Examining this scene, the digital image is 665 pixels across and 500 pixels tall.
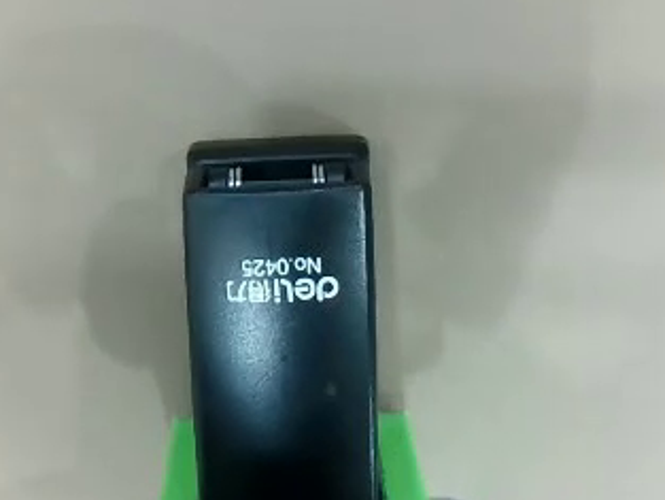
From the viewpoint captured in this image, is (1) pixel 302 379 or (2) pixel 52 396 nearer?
(1) pixel 302 379

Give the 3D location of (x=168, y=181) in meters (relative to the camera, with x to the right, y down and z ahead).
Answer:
(-0.031, -0.013, 0.145)

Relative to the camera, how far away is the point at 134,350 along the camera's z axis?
15.7 cm

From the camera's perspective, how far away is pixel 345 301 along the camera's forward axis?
106 millimetres

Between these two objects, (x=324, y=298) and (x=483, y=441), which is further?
(x=483, y=441)

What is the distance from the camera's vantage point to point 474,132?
142 mm

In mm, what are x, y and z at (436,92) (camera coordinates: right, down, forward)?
(19, -29, 139)

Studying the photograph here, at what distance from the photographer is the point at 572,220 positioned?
14.8 centimetres

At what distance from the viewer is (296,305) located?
0.105m

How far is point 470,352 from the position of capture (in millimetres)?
157

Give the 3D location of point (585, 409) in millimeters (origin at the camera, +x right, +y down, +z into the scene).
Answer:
(56, 35, 162)

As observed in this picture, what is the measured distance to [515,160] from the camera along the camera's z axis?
14.4 cm

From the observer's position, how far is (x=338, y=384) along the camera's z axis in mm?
107

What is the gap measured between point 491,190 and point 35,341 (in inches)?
3.93

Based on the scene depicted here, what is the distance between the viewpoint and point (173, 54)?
0.136 meters

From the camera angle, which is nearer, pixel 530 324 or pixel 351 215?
pixel 351 215

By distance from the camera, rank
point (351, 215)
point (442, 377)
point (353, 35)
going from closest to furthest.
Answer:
point (351, 215)
point (353, 35)
point (442, 377)

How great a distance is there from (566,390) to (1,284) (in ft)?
0.403

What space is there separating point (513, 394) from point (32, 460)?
0.111m

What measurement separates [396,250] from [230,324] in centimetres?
5.3

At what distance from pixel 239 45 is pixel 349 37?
0.020 m

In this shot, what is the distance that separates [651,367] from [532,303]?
0.110 ft

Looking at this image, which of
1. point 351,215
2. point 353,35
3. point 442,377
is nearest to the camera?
point 351,215
